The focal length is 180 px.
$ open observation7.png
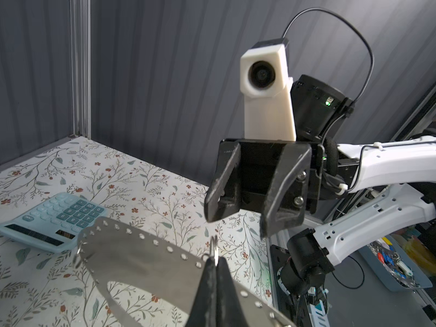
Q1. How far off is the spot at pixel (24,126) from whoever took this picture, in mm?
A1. 493

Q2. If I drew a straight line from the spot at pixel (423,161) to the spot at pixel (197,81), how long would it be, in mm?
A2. 532

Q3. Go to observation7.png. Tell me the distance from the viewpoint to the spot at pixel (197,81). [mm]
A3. 576

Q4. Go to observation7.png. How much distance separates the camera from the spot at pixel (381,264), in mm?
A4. 593

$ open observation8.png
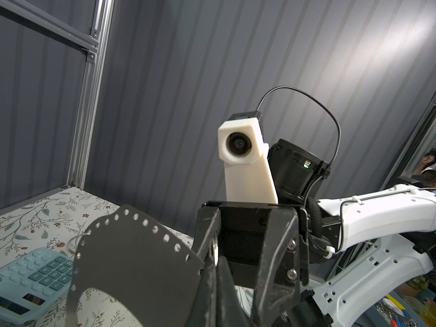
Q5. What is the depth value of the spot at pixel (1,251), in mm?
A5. 378

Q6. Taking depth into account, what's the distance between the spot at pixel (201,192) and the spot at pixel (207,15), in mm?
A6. 517

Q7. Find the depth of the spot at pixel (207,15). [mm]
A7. 543

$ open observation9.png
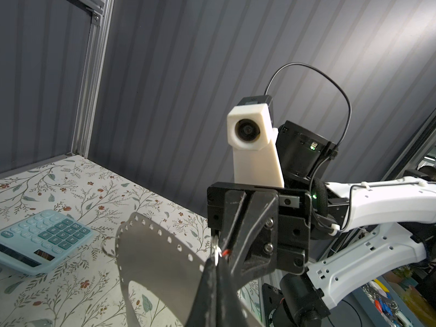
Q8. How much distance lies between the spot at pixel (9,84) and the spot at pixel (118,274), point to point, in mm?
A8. 478

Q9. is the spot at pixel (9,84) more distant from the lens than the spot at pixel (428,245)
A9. yes

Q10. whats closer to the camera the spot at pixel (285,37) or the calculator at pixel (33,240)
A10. calculator at pixel (33,240)

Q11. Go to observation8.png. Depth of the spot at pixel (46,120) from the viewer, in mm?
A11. 523

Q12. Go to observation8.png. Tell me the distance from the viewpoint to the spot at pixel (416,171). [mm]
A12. 556

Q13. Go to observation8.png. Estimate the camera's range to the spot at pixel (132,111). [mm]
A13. 626

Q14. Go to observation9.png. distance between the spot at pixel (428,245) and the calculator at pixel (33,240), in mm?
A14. 702

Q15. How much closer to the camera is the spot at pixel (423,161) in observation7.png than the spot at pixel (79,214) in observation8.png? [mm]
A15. 261

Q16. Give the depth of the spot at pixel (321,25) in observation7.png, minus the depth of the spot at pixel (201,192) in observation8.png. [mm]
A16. -178

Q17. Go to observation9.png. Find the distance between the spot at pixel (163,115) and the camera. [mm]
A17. 628

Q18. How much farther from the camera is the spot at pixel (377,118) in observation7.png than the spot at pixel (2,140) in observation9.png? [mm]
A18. 112

